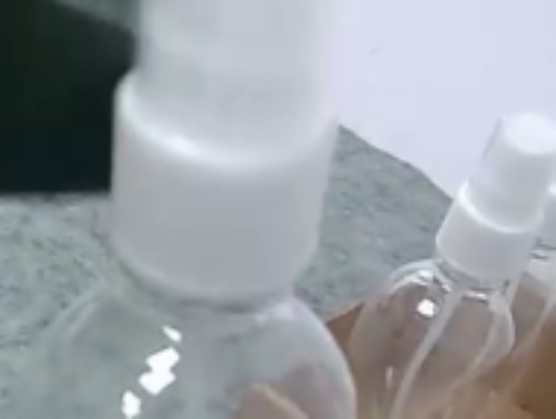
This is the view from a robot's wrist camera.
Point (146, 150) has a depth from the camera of 85 mm.
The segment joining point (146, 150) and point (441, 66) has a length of 527 mm.
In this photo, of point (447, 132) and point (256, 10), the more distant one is point (447, 132).
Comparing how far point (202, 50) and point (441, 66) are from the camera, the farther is point (441, 66).
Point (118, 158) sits 89 mm from the camera.
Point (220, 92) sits 82 mm from the camera.
